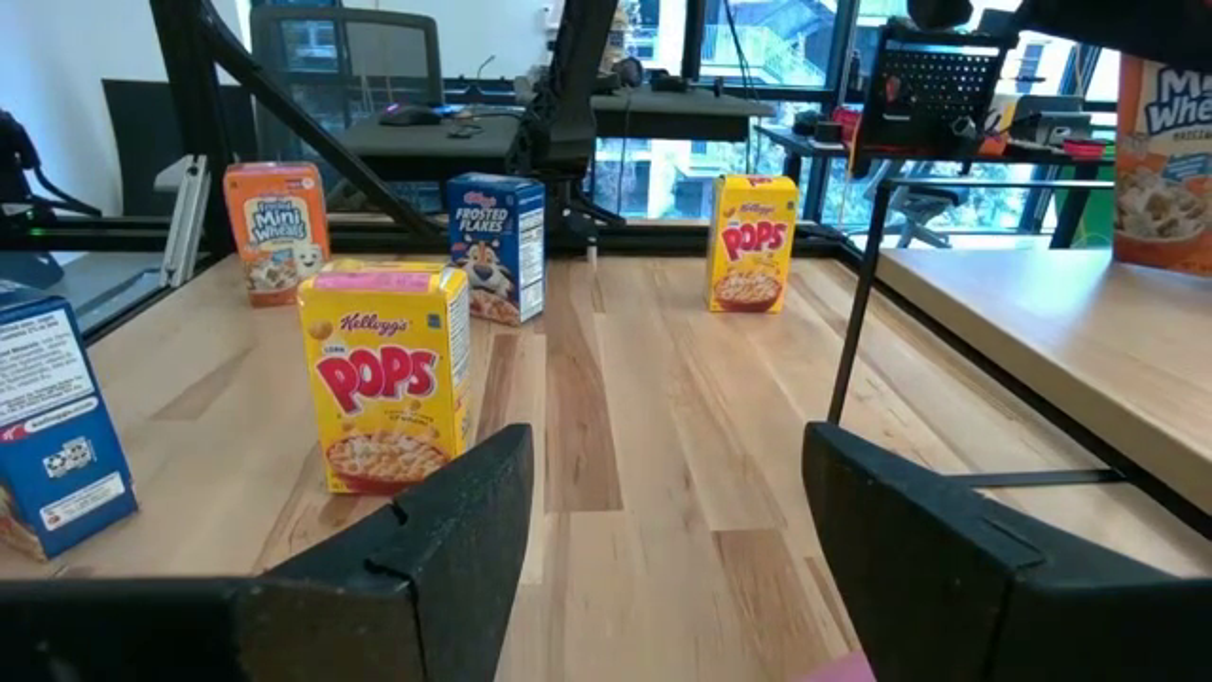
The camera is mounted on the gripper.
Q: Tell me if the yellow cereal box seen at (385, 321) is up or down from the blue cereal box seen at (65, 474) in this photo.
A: up
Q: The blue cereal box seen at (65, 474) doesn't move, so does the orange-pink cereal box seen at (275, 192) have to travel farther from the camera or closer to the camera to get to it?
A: closer
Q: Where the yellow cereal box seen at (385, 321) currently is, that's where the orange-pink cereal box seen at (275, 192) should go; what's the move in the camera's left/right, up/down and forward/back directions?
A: right: 7.3in, down: 4.8in and back: 9.3in
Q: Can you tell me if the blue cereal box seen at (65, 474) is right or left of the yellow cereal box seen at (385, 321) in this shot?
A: left
